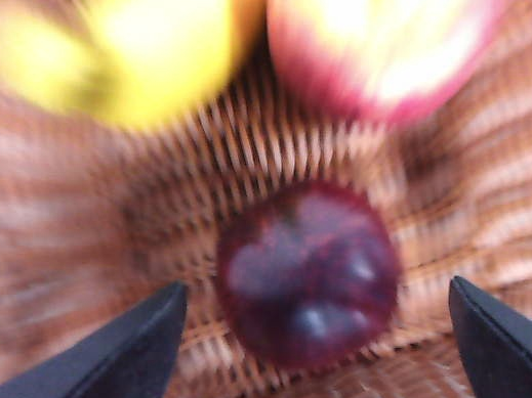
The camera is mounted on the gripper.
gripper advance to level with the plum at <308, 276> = 0.009 m.
